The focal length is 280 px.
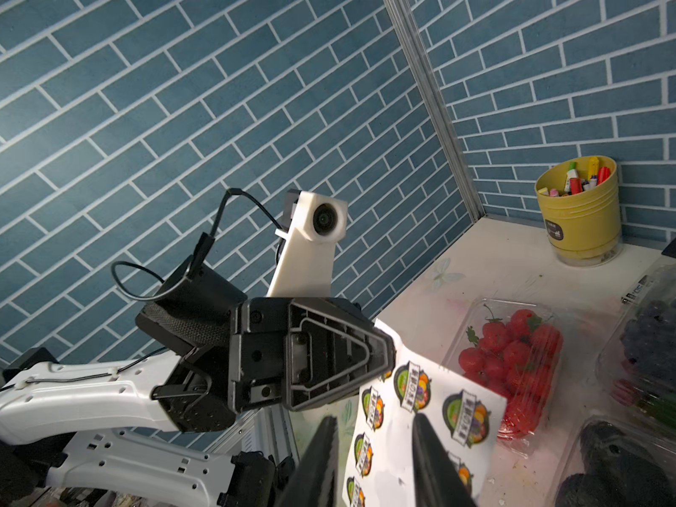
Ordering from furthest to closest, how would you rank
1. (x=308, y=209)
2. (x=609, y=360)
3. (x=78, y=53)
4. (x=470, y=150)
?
(x=470, y=150) → (x=78, y=53) → (x=609, y=360) → (x=308, y=209)

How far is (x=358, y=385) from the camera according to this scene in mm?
157

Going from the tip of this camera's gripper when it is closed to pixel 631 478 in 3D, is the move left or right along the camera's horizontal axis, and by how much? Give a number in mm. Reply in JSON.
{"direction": "right", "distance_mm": 260}

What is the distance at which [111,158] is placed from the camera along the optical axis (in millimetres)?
565

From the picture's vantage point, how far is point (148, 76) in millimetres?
556

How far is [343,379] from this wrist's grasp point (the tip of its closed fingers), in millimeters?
70

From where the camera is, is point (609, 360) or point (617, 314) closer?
point (609, 360)

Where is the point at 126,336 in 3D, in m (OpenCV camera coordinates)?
(-0.435, 0.164, 0.637)

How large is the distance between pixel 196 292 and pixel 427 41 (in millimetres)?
707

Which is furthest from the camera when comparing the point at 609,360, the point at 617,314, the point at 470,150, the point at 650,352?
the point at 470,150

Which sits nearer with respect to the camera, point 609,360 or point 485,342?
point 609,360

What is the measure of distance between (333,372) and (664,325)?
1.308 ft

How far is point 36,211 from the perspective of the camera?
0.550 metres

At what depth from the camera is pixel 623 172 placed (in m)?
0.444

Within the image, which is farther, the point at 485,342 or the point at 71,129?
the point at 71,129

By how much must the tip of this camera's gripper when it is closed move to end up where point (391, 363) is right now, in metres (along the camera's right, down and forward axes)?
(0.017, -0.001, 0.049)

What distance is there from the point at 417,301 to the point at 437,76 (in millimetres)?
516

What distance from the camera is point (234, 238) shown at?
0.666 meters

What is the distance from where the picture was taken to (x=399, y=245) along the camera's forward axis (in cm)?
79.3

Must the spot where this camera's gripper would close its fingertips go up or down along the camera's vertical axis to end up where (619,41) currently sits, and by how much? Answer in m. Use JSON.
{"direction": "up", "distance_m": 0.326}

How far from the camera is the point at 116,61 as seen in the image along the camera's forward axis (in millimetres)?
539

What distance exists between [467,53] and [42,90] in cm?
75.5

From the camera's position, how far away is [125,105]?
0.555 m

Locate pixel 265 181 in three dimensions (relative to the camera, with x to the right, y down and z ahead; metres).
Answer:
(-0.156, -0.146, 0.654)

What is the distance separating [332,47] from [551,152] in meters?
0.504

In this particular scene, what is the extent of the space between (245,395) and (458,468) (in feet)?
0.424

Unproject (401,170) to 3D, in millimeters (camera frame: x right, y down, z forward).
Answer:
(172, -203, 750)
